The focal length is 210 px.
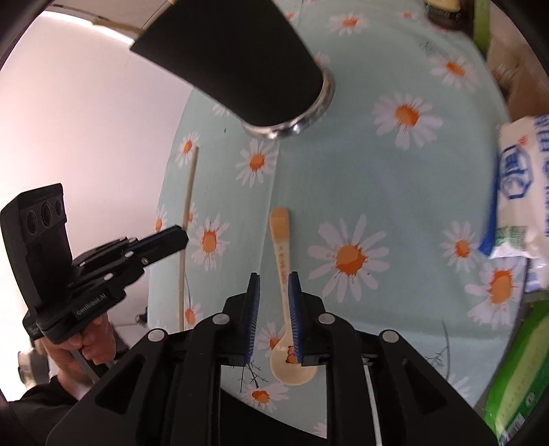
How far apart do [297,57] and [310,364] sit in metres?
0.20

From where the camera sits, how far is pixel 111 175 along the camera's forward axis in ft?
3.29

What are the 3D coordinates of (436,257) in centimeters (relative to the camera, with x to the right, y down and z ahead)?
(11.8, 2.2, 11.7)

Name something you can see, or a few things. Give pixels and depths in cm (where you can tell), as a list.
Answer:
- daisy-print tabletop [395,185]: 13.9 cm
- black utensil cup [237,58]: 10.8 cm
- wooden spoon [284,271]

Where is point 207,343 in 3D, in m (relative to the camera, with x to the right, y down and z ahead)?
(-0.022, 0.040, 0.062)

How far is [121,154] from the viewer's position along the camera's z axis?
103.7cm

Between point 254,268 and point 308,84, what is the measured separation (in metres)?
0.18

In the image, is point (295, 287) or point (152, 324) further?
point (152, 324)

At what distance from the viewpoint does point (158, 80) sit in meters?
1.08

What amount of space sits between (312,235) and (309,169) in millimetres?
59

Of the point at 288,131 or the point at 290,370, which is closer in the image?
the point at 290,370

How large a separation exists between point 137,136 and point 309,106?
1404 mm

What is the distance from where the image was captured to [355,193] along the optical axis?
6.13 inches

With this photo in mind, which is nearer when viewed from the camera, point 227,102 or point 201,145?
point 227,102

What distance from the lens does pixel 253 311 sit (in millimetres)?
87

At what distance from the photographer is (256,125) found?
0.20 meters

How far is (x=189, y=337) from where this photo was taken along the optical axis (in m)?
0.07

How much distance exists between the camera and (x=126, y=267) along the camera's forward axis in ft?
0.40
